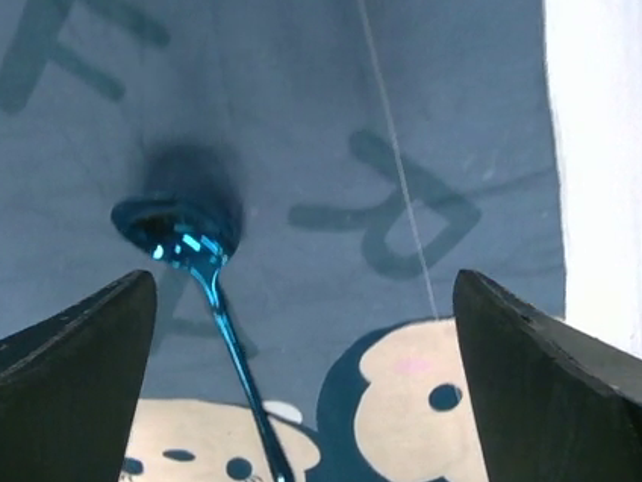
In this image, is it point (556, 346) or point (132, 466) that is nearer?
point (556, 346)

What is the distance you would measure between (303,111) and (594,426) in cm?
13.1

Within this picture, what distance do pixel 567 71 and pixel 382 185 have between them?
0.222 ft

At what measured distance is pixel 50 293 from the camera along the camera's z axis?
9.21 inches

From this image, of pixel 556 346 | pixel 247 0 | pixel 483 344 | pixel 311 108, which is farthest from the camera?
pixel 311 108

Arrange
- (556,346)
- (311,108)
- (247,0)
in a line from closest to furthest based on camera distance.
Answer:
(556,346) → (247,0) → (311,108)

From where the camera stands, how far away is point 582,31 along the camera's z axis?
0.551 ft

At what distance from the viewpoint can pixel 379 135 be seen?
0.19 metres

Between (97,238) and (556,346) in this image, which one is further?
(97,238)

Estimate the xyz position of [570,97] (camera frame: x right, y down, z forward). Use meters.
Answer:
(0.077, -0.044, 0.181)

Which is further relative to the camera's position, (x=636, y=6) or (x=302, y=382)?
(x=302, y=382)

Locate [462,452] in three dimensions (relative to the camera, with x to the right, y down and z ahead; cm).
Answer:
(7.0, 10.5, 30.2)

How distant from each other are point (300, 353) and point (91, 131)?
125 mm

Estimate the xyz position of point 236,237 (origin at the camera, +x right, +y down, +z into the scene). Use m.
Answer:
(-0.030, -0.002, 0.216)

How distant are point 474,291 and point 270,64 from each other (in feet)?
0.30

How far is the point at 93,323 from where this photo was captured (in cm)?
10.7

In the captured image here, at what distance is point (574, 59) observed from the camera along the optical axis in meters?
0.17

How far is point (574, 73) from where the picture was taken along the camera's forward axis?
0.577 ft

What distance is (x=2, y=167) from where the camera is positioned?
0.647ft

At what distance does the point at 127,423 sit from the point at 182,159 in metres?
0.10

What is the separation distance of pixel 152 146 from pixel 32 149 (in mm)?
40

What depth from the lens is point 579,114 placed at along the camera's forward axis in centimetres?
18.5

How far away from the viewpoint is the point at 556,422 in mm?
90
